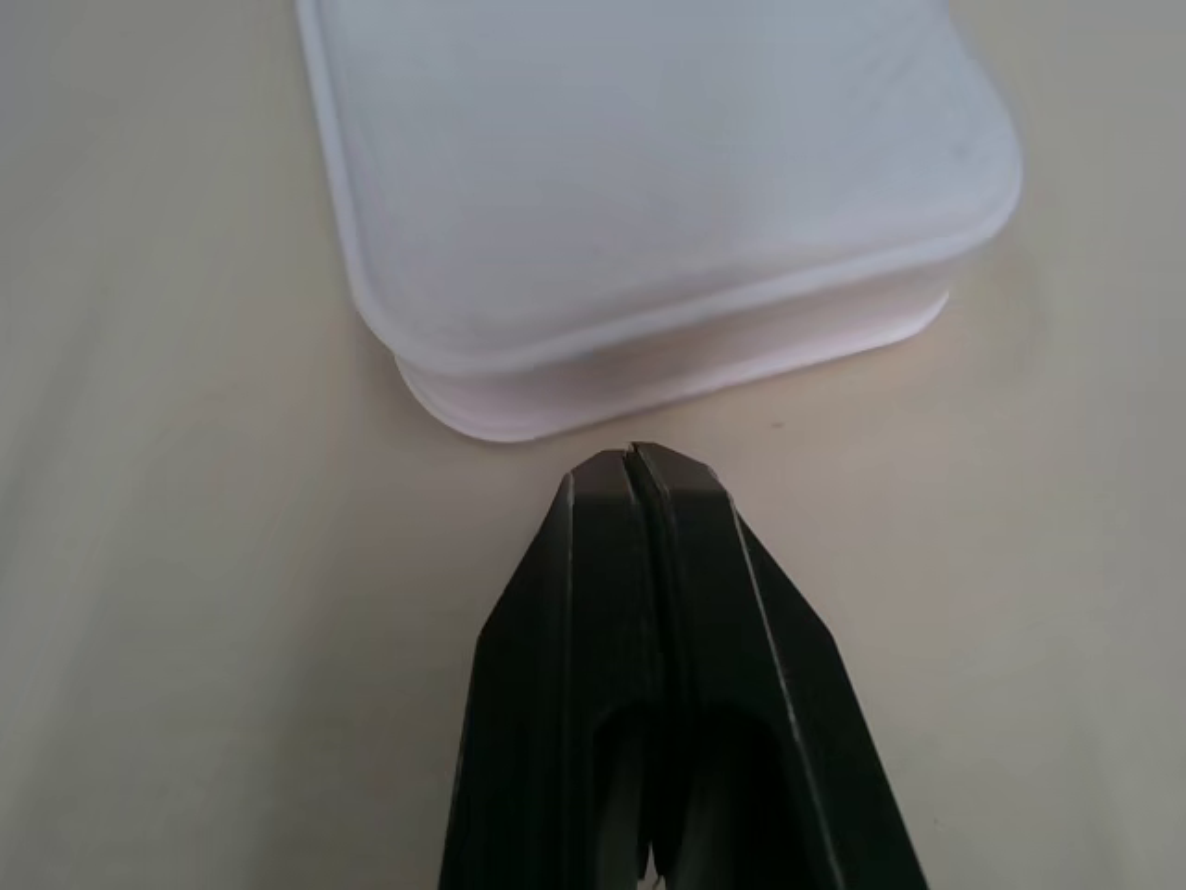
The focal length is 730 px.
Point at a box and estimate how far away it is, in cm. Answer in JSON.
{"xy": [651, 184], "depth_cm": 10.0}
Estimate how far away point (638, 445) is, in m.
0.079
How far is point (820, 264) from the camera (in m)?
0.093
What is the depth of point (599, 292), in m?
0.092
